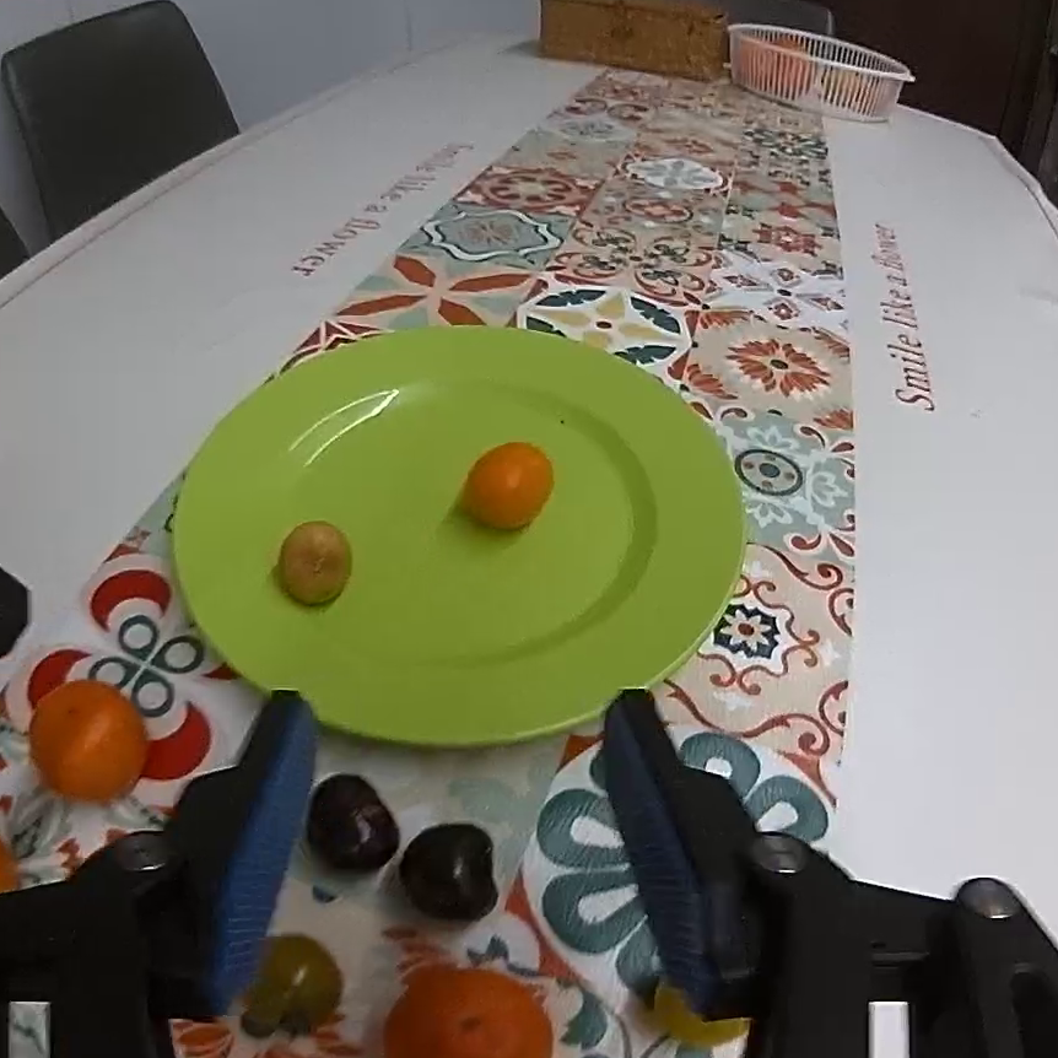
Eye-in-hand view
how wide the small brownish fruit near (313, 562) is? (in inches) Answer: 1.1 in
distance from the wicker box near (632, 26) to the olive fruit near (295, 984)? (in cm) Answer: 107.3 cm
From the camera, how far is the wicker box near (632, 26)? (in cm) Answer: 85.7 cm
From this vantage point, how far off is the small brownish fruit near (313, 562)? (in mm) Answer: 256 mm
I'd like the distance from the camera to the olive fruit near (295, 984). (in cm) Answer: 16.0 cm
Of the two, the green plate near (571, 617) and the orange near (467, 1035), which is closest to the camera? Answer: the orange
